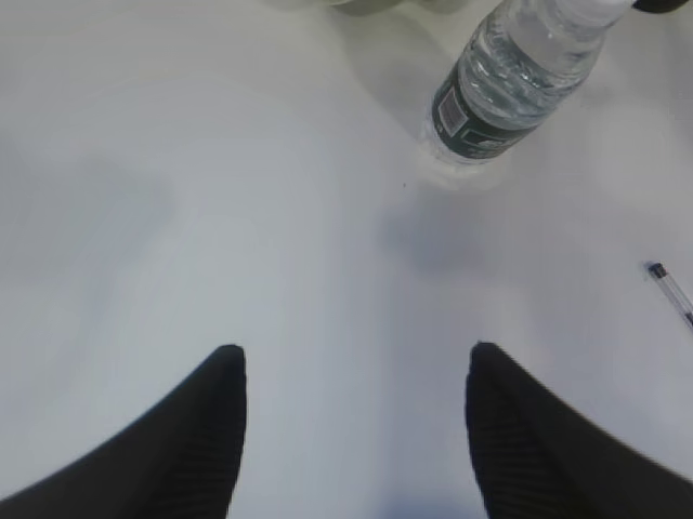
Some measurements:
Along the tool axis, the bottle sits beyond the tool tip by 172 millimetres.
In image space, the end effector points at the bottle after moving up.
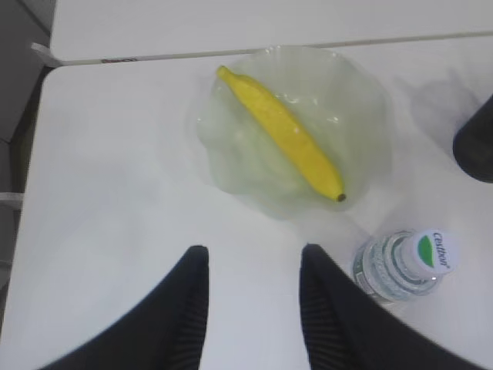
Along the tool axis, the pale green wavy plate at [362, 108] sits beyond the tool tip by 349 millimetres.
